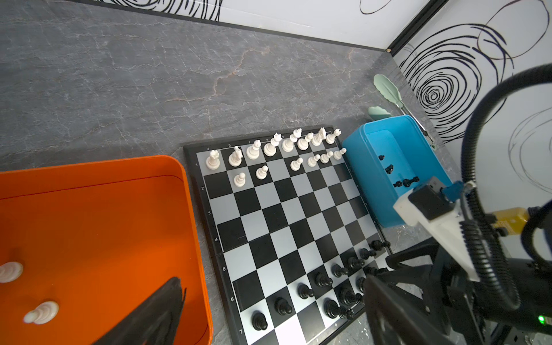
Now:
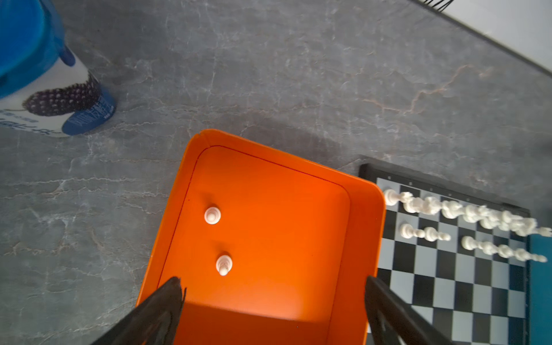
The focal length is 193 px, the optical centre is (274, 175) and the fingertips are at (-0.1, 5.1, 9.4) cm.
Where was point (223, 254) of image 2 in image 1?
[41, 303]
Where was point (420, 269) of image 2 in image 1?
[265, 203]
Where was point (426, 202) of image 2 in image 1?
[246, 152]
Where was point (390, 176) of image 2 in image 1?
[208, 147]
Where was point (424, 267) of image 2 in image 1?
[267, 200]
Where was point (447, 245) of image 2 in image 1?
[279, 175]
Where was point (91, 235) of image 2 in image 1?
out of view
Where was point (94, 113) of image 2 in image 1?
out of view
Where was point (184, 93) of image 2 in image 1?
out of view
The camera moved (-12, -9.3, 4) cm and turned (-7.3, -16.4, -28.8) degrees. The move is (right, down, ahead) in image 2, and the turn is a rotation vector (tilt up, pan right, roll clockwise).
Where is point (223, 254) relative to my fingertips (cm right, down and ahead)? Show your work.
In image 1: (41, 303)
Lens distortion: small
Corrected for the turn = (41, 303) rotated by (7.3, 16.4, 28.8) degrees = (131, 166)
Parallax in x = 131 − 223 = -92 px
Pixels from centre = 131 − 274 = -143 px
Depth = (focal length × move right − pixels from centre × move ahead) / parallax = (193 × (-12) − (-143) × 4) / (-92) = (-2316 − (-572)) / (-92) = -1744 / (-92) = 19.0 cm
Right of the camera ≈ -5.0 cm
Down from the camera ≈ 7.3 cm
Offset = (right, down, depth) − fingertips = (-5.0, 7.3, 19.0) − (-0.1, 5.1, 9.4) = (-4.9, 2.2, 9.6) cm
Would the fingertips close on that exact spot? no
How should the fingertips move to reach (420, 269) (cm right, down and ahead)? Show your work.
In image 1: (265, 203)
Lens distortion: small
Corrected for the turn = (265, 203) rotated by (7.3, 16.4, 28.8) degrees = (312, 185)
Parallax in x = 312 − 420 = -108 px
Pixels from centre = 312 − 274 = 38 px
Depth = (focal length × move right − pixels from centre × move ahead) / parallax = (193 × (-12) − 38 × 4) / (-108) = (-2316 − 152) / (-108) = -2468 / (-108) = 22.9 cm
Right of the camera ≈ 17.4 cm
Down from the camera ≈ 10.5 cm
Offset = (right, down, depth) − fingertips = (17.4, 10.5, 22.9) − (-0.1, 5.1, 9.4) = (17.5, 5.4, 13.5) cm
Would the fingertips close on that exact spot? no
